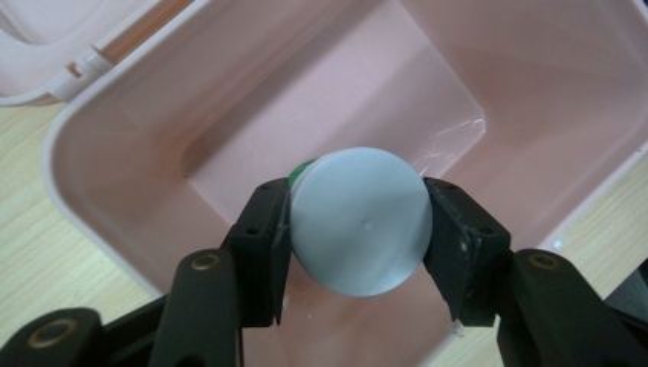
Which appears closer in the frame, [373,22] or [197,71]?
[197,71]

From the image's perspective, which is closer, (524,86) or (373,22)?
(524,86)

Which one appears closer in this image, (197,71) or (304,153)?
(197,71)

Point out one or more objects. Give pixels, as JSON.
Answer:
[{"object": "small bottle", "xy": [359, 220]}]

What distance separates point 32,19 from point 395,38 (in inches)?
8.22

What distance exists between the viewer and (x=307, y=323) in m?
0.24

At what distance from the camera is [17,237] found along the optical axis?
222 mm

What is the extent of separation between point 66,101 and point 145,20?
3.7 cm

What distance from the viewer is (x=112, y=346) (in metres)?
0.06

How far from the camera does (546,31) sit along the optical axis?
17.3 cm

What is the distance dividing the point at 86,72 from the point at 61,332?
0.08 m

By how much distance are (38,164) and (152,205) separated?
0.410 feet

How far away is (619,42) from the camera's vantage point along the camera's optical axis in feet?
0.50

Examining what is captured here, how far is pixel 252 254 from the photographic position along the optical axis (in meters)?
0.07

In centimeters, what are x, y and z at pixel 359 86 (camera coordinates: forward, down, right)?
(24.5, -7.2, 2.6)

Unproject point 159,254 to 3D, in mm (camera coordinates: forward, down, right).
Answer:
(133, 29, -66)

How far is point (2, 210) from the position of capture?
0.719 ft

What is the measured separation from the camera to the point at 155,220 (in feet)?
0.49
